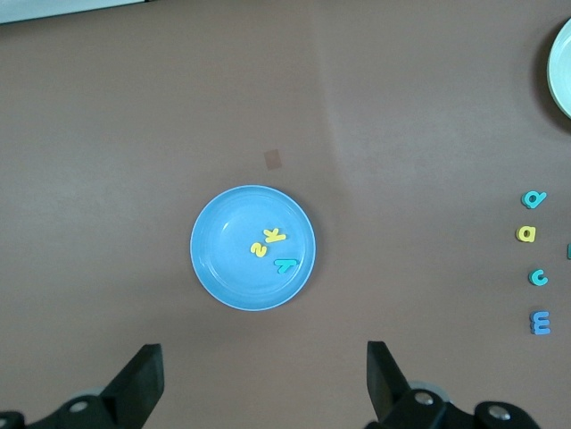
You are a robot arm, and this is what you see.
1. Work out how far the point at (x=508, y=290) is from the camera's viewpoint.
0.548 m
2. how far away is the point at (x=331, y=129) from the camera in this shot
0.553 m
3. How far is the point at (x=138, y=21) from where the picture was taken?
0.560 m
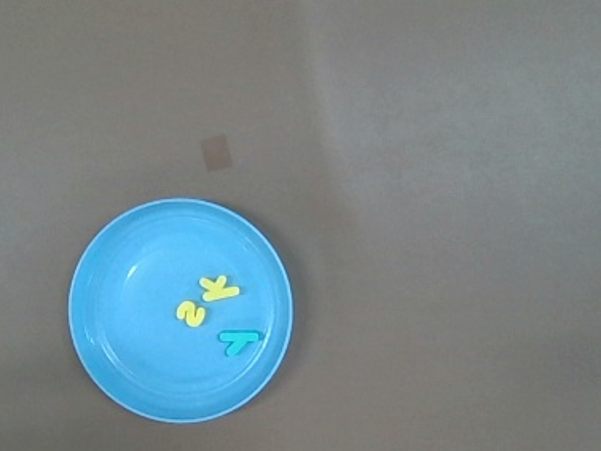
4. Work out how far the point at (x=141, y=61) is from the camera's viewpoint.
0.556 m
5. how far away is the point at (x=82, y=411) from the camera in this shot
0.550 m
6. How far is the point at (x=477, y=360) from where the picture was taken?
0.566 m
